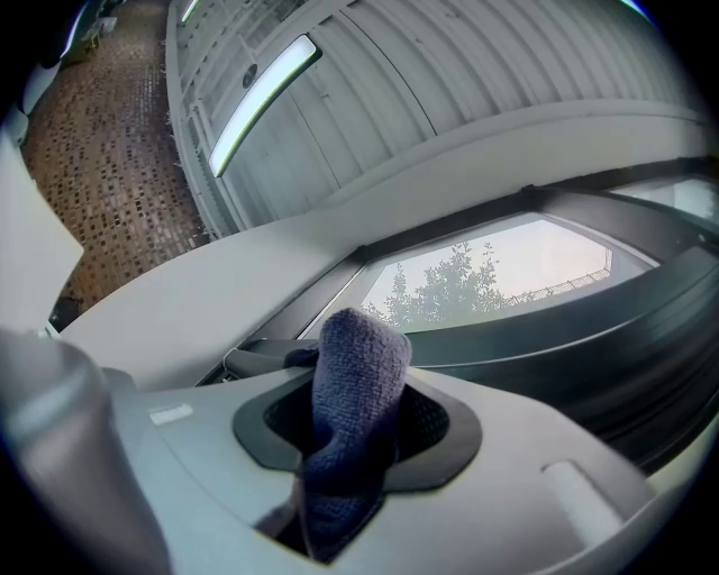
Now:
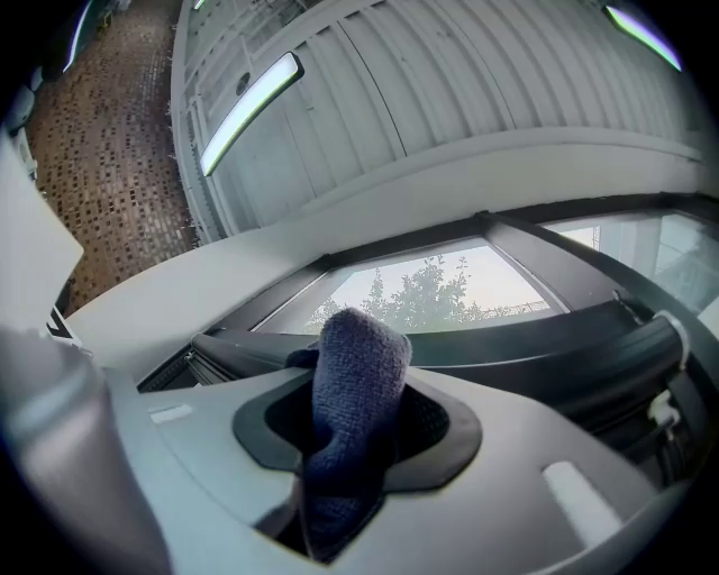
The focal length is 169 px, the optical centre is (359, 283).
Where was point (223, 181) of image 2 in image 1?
[234, 182]
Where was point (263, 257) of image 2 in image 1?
[299, 250]
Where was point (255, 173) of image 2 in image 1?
[268, 171]
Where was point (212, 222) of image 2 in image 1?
[226, 229]
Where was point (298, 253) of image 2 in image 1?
[332, 247]
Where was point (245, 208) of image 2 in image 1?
[260, 210]
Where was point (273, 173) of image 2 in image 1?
[289, 168]
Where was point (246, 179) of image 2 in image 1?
[258, 178]
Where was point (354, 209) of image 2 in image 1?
[391, 193]
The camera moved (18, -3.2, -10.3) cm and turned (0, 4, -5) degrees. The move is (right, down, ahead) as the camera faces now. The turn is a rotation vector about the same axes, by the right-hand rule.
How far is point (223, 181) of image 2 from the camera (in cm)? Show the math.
Match in image 1: (234, 182)
Lens distortion: too large to triangulate
Estimated depth: about 149.7 cm
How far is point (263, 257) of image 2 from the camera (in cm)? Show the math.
Match in image 1: (299, 250)
Lens distortion: too large to triangulate
Estimated depth: about 73.6 cm
